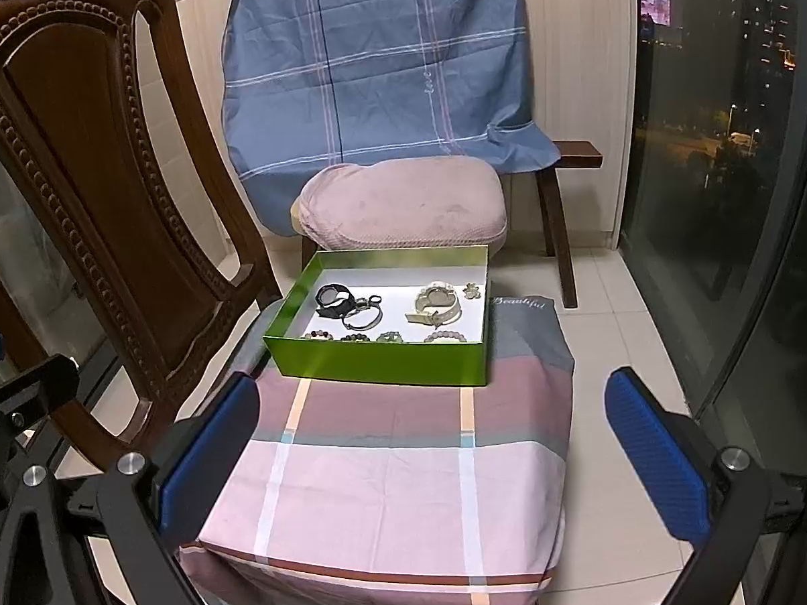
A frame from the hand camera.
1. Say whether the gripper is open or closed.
Wide open
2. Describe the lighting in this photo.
Indoor lighting, with night outside
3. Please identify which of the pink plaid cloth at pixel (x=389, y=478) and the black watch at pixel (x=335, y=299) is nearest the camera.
pink plaid cloth
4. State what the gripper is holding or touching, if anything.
The gripper is not holding anything.
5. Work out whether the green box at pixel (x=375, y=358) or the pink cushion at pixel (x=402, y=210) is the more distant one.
pink cushion
